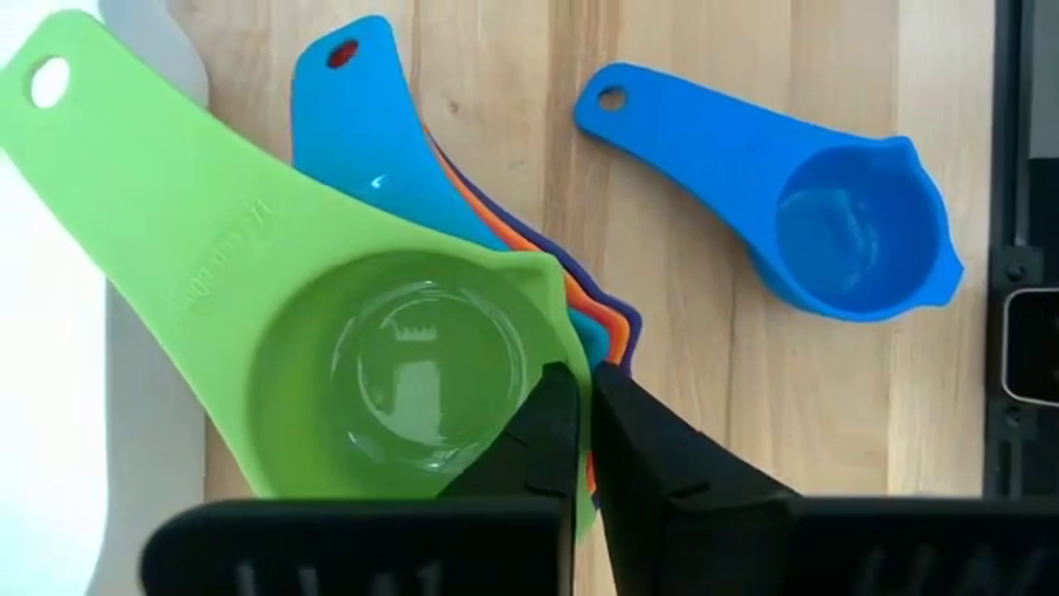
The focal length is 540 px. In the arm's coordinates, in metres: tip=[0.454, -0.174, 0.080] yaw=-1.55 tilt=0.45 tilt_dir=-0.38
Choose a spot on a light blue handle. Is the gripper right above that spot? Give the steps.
Light blue handle: at (356, 116)
Spot straight below the gripper: (523, 373)
Gap right in the picture ≈ -0.049 m
Gap up in the picture ≈ 0.064 m
Picture right, in the arm's axes = (cos(yaw), sin(yaw)) = (cos(-1.55), sin(-1.55)) = (0.021, -1.000)
Picture up, in the arm's axes = (-sin(yaw), cos(yaw)) = (1.000, 0.021)
Move = gap right × picture right + gap up × picture up = -0.049 × (0.021, -1.000) + 0.064 × (1.000, 0.021) = (0.063, 0.050) m
Goal = tip + move = (0.454, -0.174) + (0.063, 0.050) = (0.517, -0.124) m
Distance to move = √(0.063² + 0.050²) = 0.080 m
Lined up (within 0.02 m)? 0.080 ≥ 0.02, so no
